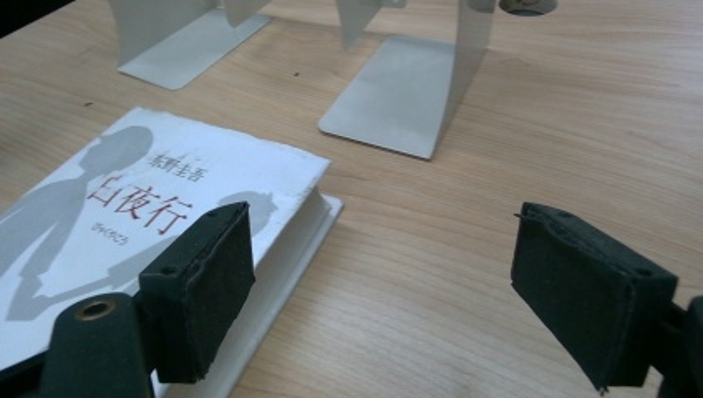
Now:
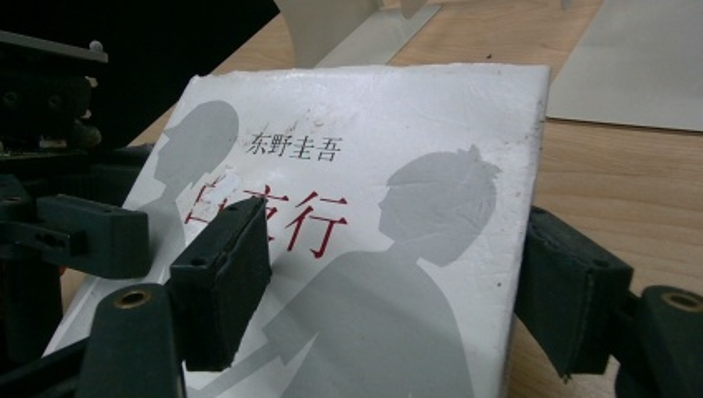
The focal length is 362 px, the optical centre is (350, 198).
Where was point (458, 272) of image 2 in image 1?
hidden
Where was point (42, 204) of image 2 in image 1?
moved
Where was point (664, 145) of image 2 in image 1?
[384, 160]
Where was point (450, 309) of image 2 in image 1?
hidden
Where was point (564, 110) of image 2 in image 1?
[334, 127]
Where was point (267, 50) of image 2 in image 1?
[93, 22]
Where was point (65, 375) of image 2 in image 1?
on the gripper
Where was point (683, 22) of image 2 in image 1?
[415, 75]
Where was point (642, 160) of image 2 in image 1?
[371, 169]
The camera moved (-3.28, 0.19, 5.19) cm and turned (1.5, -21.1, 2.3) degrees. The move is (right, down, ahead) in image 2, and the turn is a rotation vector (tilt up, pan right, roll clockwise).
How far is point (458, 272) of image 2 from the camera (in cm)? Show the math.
Match in image 1: hidden, so can't triangulate
Depth ~ 8.1 cm
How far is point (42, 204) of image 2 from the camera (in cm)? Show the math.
Match in image 1: it moved, so can't triangulate
Depth ~ 12.3 cm
